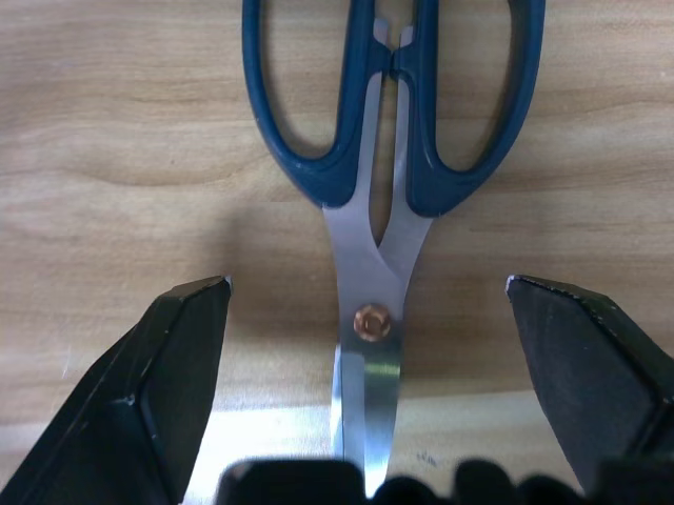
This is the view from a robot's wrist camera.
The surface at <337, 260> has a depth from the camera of 11.6 cm.
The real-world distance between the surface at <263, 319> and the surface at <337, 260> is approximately 2.7 cm.
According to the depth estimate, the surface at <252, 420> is 11.9 cm from the camera.
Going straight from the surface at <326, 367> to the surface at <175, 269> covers 5.2 cm.
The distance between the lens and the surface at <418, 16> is 12.0 cm.
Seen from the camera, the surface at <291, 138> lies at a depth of 12.2 cm.
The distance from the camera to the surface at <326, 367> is 11.9 cm.
